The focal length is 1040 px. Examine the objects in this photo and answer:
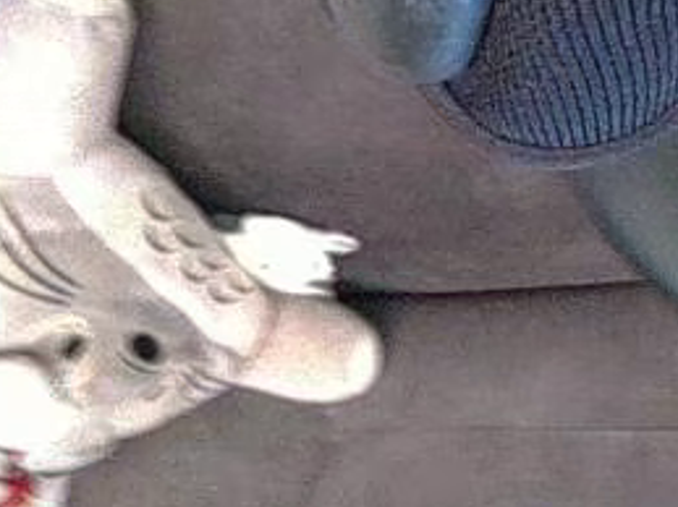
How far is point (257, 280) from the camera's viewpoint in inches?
30.43

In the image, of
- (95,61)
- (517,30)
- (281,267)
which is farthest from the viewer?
(281,267)

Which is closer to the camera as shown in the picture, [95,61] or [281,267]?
[95,61]

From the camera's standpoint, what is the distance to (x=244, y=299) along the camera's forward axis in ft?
2.485

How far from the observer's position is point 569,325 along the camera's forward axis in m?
0.795

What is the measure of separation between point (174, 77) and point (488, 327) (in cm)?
32.5

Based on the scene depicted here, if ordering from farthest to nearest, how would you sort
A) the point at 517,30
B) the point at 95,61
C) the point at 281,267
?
the point at 281,267 > the point at 95,61 > the point at 517,30

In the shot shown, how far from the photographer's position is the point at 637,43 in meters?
0.070

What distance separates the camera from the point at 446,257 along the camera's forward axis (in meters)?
0.774

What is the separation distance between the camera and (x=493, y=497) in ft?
2.598

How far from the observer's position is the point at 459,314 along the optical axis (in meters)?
0.821

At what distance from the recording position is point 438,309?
0.827 meters

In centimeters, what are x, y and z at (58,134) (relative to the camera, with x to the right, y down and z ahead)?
(-15.6, -6.9, 60.1)

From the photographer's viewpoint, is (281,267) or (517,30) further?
(281,267)

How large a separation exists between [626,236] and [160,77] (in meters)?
0.376

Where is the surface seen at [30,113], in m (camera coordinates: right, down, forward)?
(-0.169, -0.079, 0.589)

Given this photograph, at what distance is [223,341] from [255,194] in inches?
4.28

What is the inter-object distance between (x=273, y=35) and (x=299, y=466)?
1.213ft

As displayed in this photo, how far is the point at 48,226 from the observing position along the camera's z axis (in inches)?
24.46

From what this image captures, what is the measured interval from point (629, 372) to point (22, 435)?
1.389 ft

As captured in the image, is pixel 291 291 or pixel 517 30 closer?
pixel 517 30

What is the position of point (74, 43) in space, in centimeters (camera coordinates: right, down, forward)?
(-14.2, -11.6, 57.3)

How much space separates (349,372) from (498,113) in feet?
2.377
